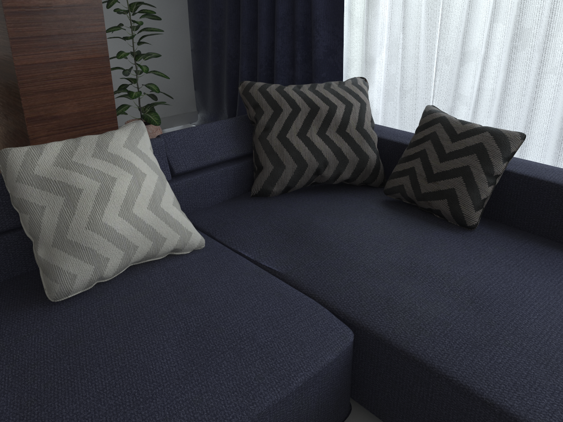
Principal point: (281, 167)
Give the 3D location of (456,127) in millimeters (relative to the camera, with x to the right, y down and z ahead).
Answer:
(649, -149, 1806)

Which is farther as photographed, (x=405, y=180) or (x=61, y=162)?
(x=405, y=180)

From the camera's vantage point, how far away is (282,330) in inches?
48.6

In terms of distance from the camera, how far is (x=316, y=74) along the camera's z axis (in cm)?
306

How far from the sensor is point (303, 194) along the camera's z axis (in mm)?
1992

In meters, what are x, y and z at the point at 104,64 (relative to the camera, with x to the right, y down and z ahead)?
(-0.92, -0.54, 2.52)

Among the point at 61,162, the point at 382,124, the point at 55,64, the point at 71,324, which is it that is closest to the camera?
the point at 71,324

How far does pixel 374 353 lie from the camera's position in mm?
1251

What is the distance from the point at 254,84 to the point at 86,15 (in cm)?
100

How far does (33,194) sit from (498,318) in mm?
1285

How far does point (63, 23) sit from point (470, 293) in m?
2.13

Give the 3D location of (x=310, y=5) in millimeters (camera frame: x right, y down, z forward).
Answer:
(185, -1017, 3049)

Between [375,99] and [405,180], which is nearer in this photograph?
[405,180]

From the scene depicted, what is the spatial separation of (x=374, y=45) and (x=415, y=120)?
0.49 metres

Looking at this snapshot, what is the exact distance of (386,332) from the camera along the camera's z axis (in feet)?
4.03

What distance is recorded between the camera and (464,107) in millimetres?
2499

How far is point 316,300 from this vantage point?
1374mm

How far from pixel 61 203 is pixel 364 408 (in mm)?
1034

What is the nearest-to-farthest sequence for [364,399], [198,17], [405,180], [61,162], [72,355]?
[72,355] → [364,399] → [61,162] → [405,180] → [198,17]

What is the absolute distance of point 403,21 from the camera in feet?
8.44

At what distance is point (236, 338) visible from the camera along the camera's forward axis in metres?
1.20

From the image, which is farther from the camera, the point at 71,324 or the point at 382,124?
the point at 382,124

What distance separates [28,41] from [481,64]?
7.04 ft
